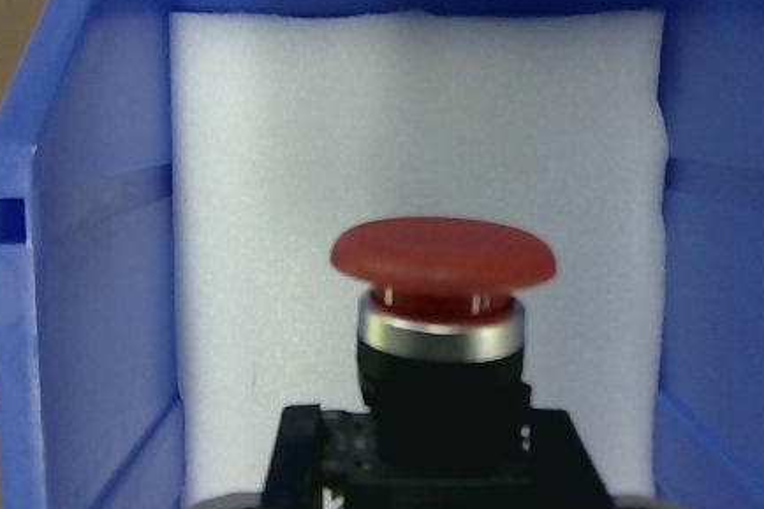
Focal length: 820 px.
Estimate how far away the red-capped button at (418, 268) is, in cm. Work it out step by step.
True span ≈ 4.0 cm
Edges: (337, 268), (555, 268)
Span in pixels = 555 - 337 = 218 px
Distance = focal length · true span / span in pixels = 820 · 4.0 / 218 = 15.0 cm
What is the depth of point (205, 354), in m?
0.289
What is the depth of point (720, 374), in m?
0.243
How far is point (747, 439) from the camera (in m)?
0.226
